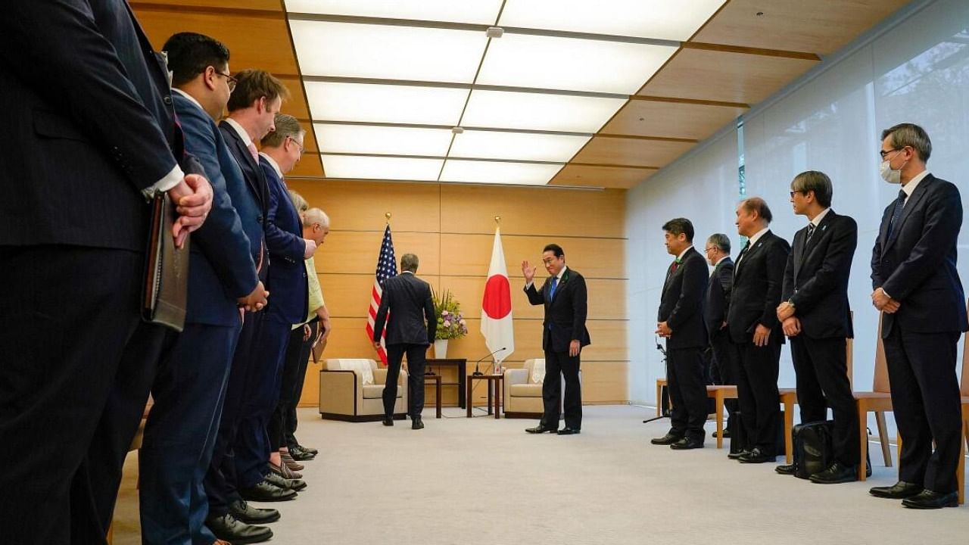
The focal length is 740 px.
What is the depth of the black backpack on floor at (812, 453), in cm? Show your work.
Edge pixels: (808, 423), (808, 479)
Real size ≈ 28.9 cm
Size in the image = 479 − 423 = 56 px
Distance from the camera = focal length × real size / size in the image = 740 × 28.9 / 56 = 381.9 cm
